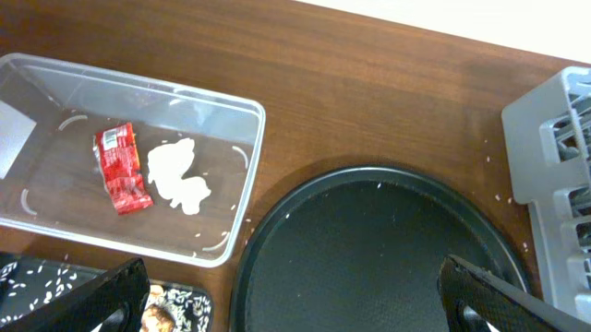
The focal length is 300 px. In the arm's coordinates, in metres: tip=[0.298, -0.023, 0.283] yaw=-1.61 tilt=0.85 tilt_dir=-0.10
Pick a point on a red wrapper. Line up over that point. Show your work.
Red wrapper: pixel (115, 151)
Spot straight below the gripper: (277, 286)
Offset right in the picture ≈ -0.218 m
Offset up in the picture ≈ 0.162 m
Picture right, in the arm's axes = (cos(yaw), sin(yaw)) = (cos(-1.61), sin(-1.61)) = (-0.039, -0.999)
Picture up, in the arm's axes = (-sin(yaw), cos(yaw)) = (0.999, -0.039)
Move = offset right × picture right + offset up × picture up = -0.218 × (-0.039, -0.999) + 0.162 × (0.999, -0.039) = (0.170, 0.211) m
Goal = tip + move = (0.298, -0.023) + (0.170, 0.211) = (0.468, 0.188) m
Distance to move = √(0.170² + 0.211²) = 0.271 m
Lined up before the move (within 0.02 m)? 0.271 ≥ 0.02, so no
